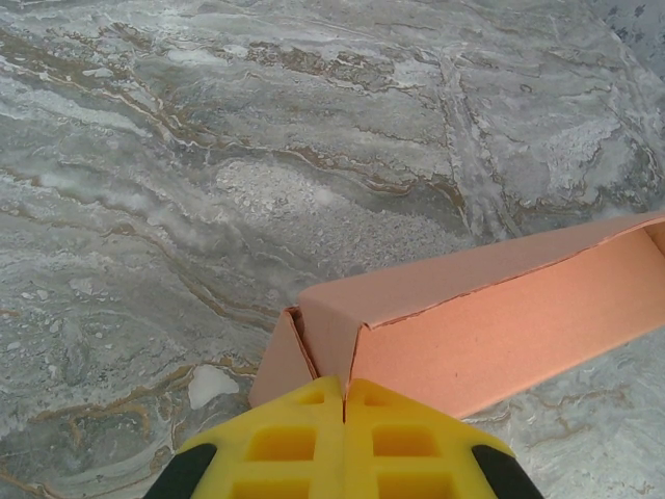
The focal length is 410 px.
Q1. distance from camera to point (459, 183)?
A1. 11.6 in

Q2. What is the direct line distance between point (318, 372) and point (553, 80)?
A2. 16.9 in

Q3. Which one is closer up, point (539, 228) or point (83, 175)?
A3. Point (83, 175)

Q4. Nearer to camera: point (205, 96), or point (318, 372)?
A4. Point (318, 372)

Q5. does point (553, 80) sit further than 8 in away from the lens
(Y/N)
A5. Y

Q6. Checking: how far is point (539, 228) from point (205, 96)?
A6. 9.9 in

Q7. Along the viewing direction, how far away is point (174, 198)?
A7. 8.8 in

